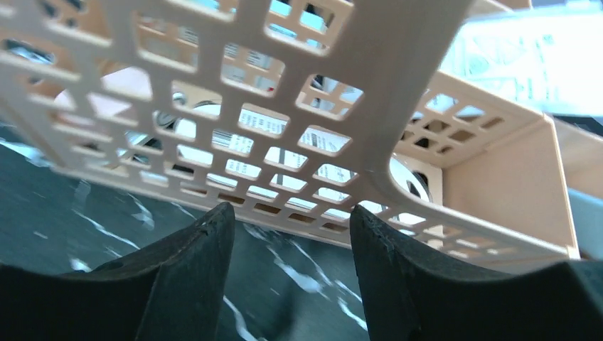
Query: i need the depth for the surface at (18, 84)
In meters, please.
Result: 0.108 meters
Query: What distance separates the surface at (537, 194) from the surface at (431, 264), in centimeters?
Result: 15.2 centimeters
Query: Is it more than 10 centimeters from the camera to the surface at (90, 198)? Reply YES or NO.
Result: YES
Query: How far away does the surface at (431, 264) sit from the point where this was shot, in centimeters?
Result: 7.6 centimeters
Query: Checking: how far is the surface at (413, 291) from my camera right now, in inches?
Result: 2.8 inches
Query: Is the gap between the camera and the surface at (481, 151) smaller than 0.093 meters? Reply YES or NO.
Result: NO
